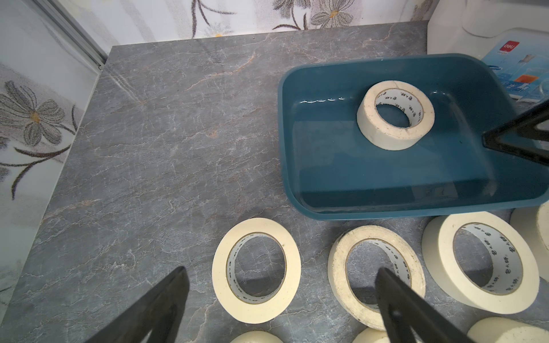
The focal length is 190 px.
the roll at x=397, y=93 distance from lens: 344 mm.
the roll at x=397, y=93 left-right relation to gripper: Right.
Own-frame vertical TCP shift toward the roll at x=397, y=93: Up.
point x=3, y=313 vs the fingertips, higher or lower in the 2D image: Lower.
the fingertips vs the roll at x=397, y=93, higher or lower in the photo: Lower.
